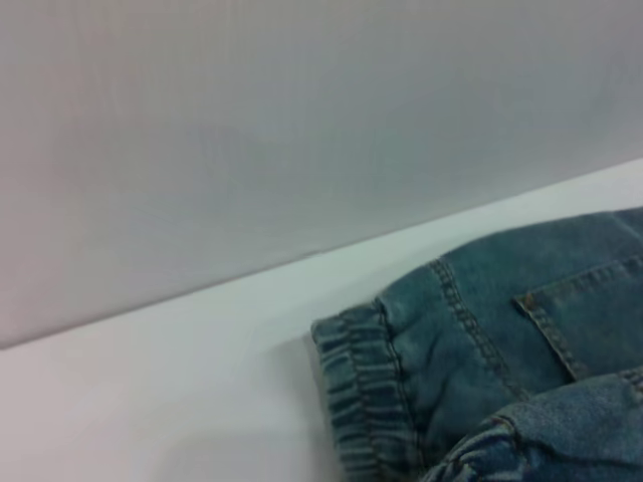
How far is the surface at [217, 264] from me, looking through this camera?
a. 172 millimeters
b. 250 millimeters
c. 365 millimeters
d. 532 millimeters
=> c. 365 millimeters
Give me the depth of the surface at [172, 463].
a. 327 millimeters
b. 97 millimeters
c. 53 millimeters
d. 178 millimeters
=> a. 327 millimeters
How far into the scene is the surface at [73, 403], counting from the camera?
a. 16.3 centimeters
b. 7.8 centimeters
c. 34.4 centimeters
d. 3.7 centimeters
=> c. 34.4 centimeters
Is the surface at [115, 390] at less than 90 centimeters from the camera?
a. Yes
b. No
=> a. Yes
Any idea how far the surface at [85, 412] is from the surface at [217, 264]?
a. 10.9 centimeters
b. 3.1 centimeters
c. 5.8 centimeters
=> a. 10.9 centimeters
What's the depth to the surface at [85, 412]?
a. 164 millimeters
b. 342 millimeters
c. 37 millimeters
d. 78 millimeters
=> b. 342 millimeters
